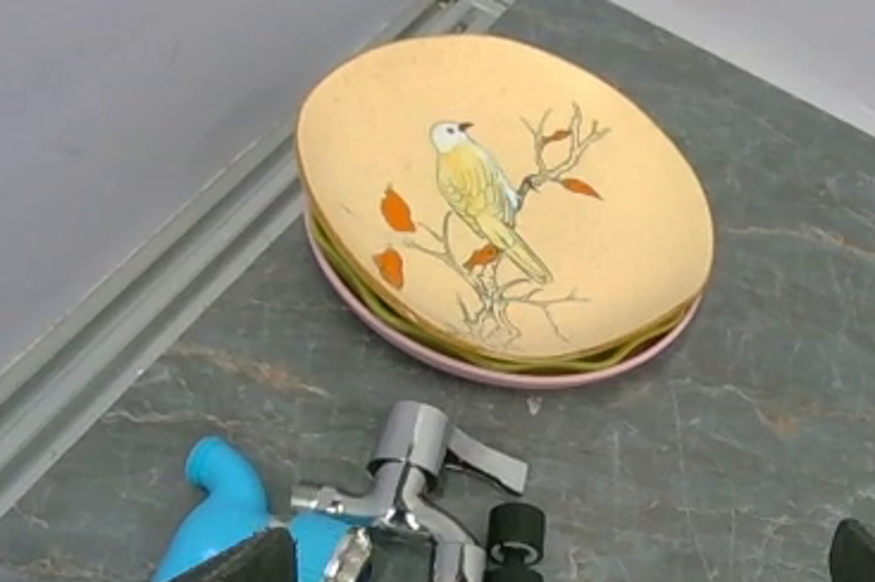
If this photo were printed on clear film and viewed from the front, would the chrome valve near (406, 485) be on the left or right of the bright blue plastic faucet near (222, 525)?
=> right
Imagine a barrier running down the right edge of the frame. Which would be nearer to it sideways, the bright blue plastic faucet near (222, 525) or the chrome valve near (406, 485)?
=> the chrome valve
